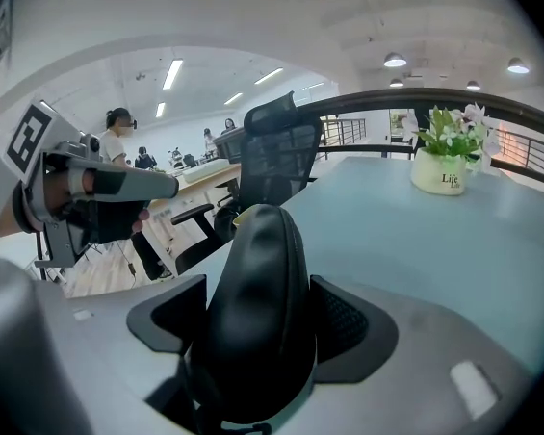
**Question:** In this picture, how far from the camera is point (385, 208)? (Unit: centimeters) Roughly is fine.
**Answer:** 22cm from the camera.

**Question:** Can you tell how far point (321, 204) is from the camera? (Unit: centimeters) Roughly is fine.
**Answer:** Around 28cm.

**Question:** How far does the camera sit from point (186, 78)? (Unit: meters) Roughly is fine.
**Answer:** Point (186, 78) sits about 2.49m away.

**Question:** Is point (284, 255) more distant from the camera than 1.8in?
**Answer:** yep

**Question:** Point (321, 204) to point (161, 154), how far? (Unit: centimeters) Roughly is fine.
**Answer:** I'd say 585cm.

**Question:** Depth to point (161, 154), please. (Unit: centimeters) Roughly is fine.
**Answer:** Approximately 398cm.

